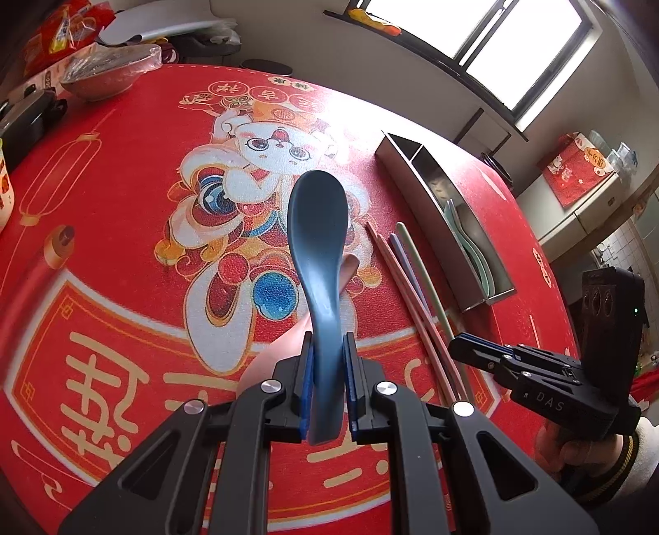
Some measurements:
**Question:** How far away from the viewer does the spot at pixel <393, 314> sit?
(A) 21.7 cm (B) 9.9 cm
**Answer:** (A)

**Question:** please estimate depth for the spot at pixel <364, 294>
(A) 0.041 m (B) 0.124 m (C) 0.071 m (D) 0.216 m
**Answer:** (D)

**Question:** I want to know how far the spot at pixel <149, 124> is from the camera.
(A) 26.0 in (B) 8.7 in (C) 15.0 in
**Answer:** (B)

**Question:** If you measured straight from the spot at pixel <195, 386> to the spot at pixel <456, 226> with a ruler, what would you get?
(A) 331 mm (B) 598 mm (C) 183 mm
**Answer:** (A)

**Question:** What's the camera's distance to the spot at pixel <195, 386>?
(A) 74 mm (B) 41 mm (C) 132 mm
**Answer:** (C)

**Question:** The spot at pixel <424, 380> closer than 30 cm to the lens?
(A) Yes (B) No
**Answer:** (A)

